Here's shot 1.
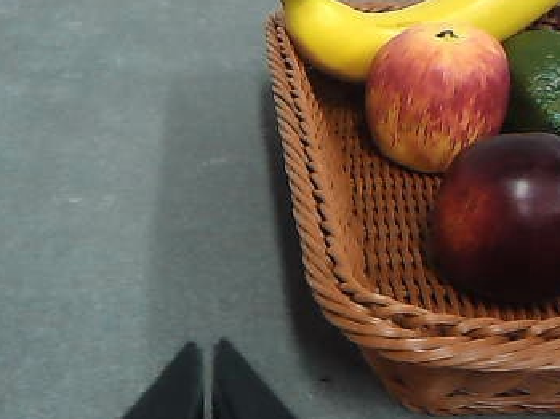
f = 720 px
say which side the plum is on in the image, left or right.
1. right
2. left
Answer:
1.
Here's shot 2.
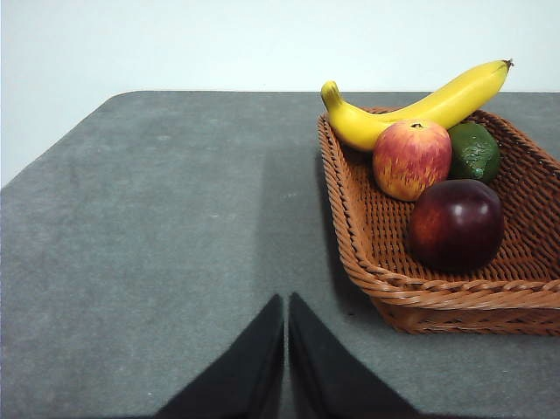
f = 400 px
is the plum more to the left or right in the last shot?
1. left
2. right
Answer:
2.
